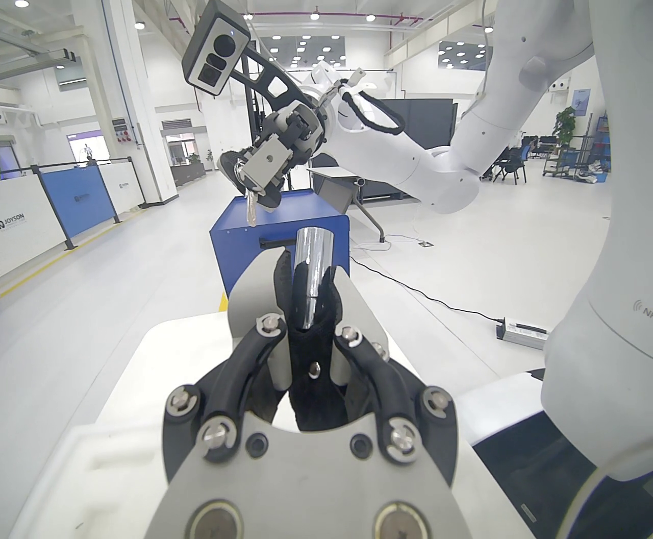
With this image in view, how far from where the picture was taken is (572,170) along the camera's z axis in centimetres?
473.9

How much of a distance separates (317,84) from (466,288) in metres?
1.941

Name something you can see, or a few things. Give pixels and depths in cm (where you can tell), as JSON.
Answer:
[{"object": "key", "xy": [251, 212]}, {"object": "lock", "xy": [312, 250], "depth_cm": 12.5}]

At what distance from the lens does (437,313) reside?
1583mm

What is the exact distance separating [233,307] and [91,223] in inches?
207.54

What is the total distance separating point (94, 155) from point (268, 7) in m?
4.696

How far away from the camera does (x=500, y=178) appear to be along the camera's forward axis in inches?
211.37

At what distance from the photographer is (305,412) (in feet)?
0.353

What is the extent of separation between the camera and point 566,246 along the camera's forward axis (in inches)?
90.93

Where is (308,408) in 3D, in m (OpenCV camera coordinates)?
(-0.002, 0.060, 0.107)

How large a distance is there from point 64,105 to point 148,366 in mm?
6668

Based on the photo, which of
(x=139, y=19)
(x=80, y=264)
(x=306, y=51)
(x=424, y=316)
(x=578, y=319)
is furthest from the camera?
(x=306, y=51)

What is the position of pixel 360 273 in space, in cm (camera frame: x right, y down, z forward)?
(42.6, -0.2, 215.8)

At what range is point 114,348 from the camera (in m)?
1.454

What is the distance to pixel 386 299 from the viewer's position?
5.835 feet

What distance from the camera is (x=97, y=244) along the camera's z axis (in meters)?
3.477

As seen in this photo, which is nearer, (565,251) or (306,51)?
(565,251)

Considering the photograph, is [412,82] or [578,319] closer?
[578,319]
